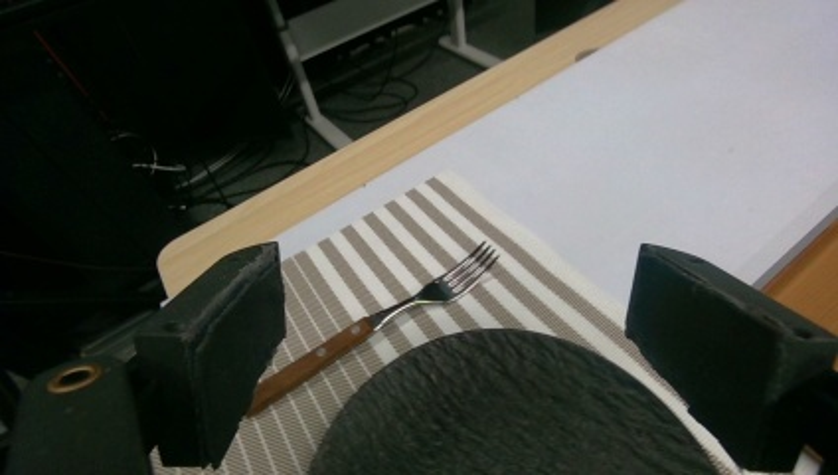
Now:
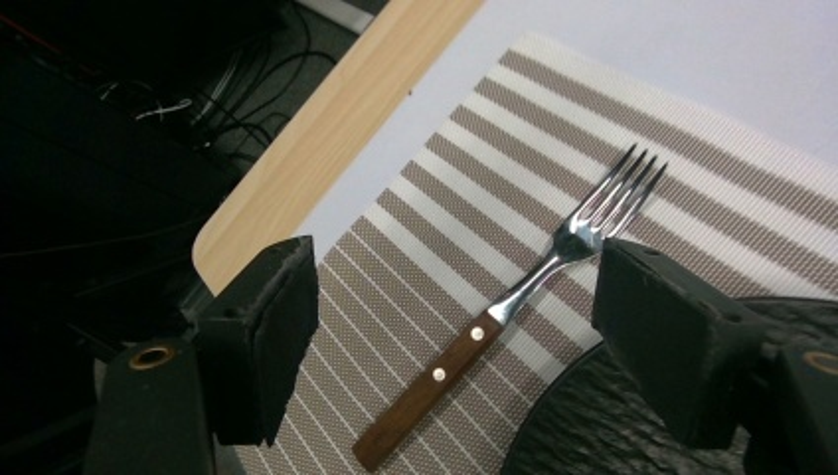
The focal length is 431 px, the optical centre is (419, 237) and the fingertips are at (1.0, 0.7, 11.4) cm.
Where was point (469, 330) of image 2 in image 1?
[350, 328]
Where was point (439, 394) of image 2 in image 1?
[316, 371]
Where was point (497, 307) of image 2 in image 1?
[372, 319]
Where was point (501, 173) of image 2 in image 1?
[405, 244]
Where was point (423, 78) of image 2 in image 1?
[376, 179]
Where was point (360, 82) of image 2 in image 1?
[334, 172]
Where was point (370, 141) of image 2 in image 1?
[327, 207]
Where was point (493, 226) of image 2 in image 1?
[389, 274]
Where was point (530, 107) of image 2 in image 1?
[435, 211]
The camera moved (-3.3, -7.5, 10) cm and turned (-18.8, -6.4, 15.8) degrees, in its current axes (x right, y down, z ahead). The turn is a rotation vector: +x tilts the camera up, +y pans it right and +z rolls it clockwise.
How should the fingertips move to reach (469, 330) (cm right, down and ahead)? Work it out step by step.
Same point in image 1: (350, 328)
Lens distortion: small
Without the rotation = (350, 328) rotated by (18.8, 6.4, -15.8) degrees = (407, 195)
Shift in y = 195 - 330 = -135 px
Pixels from centre = 195 - 237 = -42 px
Depth = (focal length · move down - pixels from centre · move ahead) / shift = (431 · (-7.5) - (-42) · 10) / (-135) = (-3232.5 - (-420)) / (-135) = -2812.5 / (-135) = 20.8 cm
Right of the camera = (x - centre x) · depth / focal length = (469 - 419) · 20.8 / 431 = 2.4 cm
Down from the camera = (y - centre y) · depth / focal length = (330 - 237) · 20.8 / 431 = 4.5 cm
From the fingertips = (right, down, depth) - fingertips = (2.4, 4.5, 20.8) - (1.0, 0.7, 11.4) = (1.4, 3.8, 9.4) cm
Between the fingers? no
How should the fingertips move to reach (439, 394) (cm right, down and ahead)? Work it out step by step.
Same point in image 1: (316, 371)
Lens distortion: small
Without the rotation = (316, 371) rotated by (18.8, 6.4, -15.8) degrees = (388, 241)
Shift in y = 241 - 394 = -153 px
Pixels from centre = 241 - 237 = 4 px
Depth = (focal length · move down - pixels from centre · move ahead) / shift = (431 · (-7.5) - 4 · 10) / (-153) = (-3232.5 - 40) / (-153) = -3272.5 / (-153) = 21.4 cm
Right of the camera = (x - centre x) · depth / focal length = (439 - 419) · 21.4 / 431 = 1.0 cm
Down from the camera = (y - centre y) · depth / focal length = (394 - 237) · 21.4 / 431 = 7.8 cm
From the fingertips = (right, down, depth) - fingertips = (1.0, 7.8, 21.4) - (1.0, 0.7, 11.4) = (0.0, 7.1, 10.0) cm
Between the fingers? no
